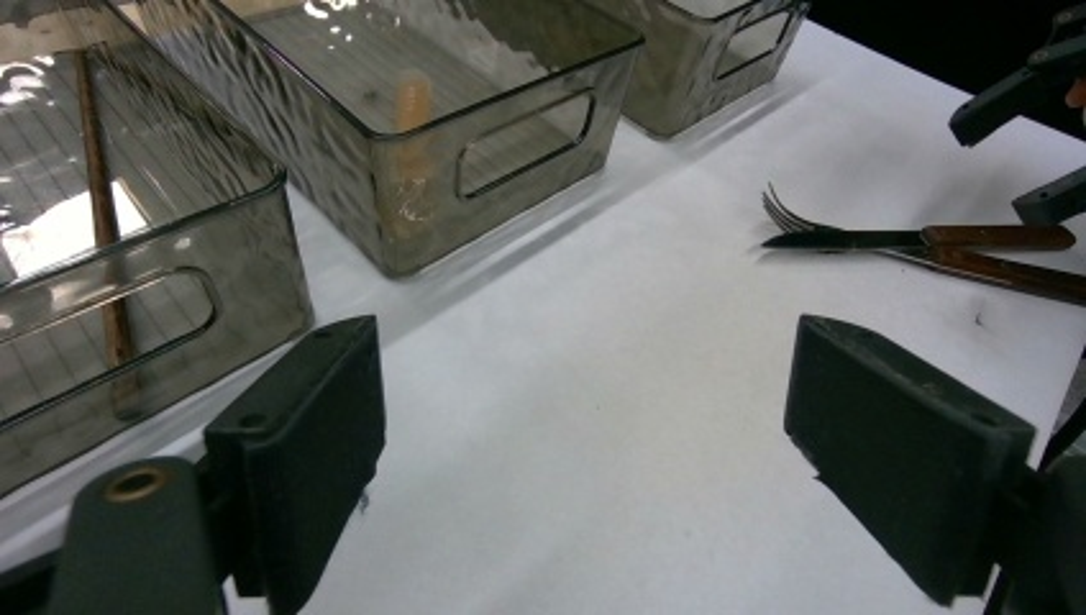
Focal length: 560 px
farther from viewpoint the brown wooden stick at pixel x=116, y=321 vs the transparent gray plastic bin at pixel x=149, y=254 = brown wooden stick
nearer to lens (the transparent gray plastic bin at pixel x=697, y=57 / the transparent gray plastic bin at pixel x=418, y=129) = transparent gray plastic bin at pixel x=418, y=129
